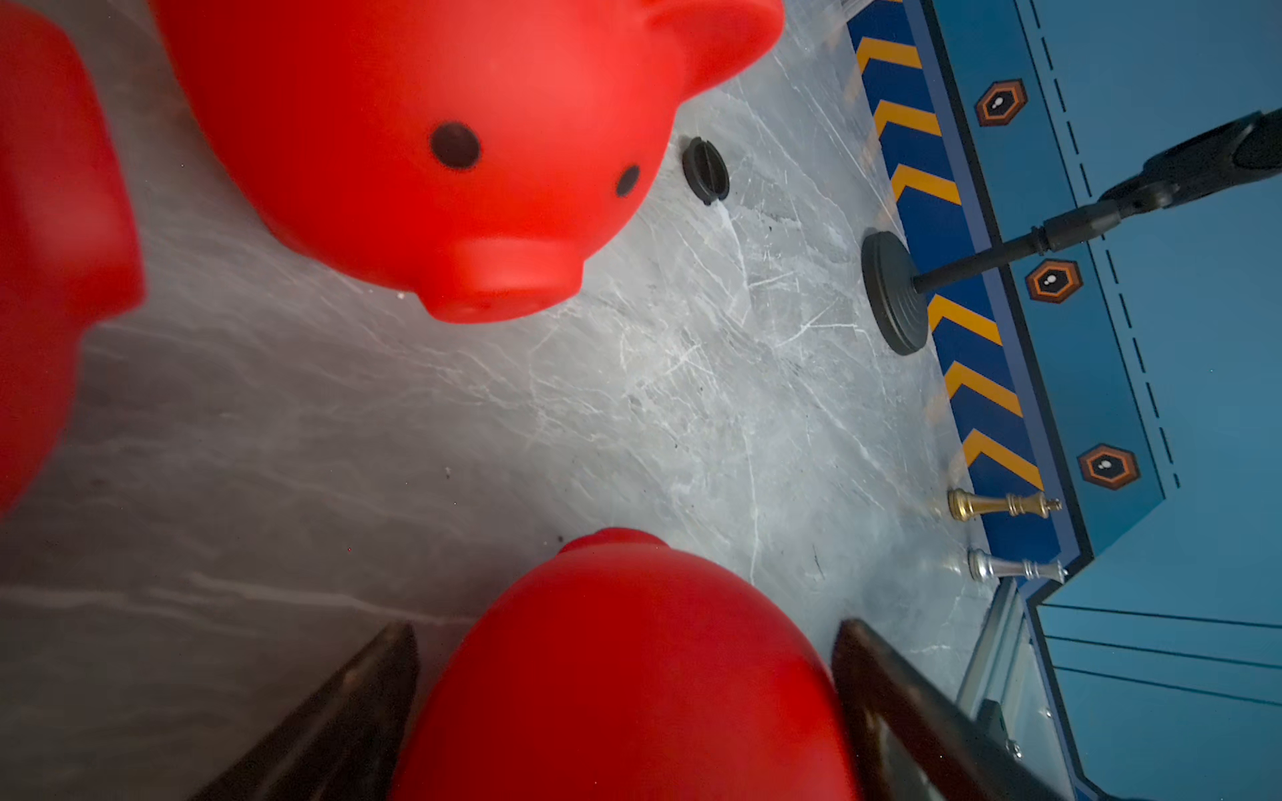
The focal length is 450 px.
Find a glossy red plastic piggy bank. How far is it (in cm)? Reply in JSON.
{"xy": [634, 679], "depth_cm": 7.4}
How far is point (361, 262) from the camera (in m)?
0.086
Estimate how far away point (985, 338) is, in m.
0.542
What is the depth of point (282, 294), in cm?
11.2
